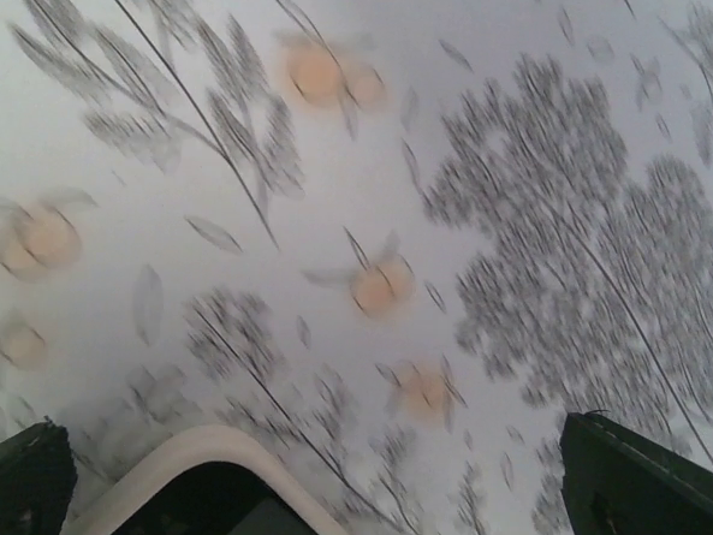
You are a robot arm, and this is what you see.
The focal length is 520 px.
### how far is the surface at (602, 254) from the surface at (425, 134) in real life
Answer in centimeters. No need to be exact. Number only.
6

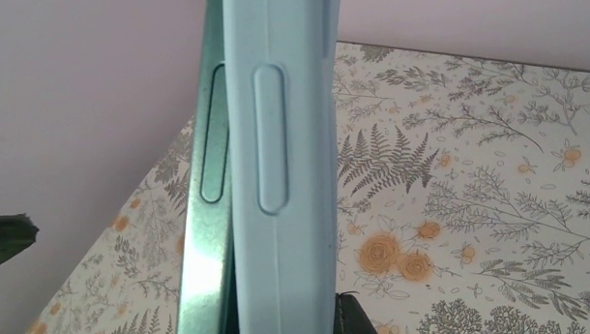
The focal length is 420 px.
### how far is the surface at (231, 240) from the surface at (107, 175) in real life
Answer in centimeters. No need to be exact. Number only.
77

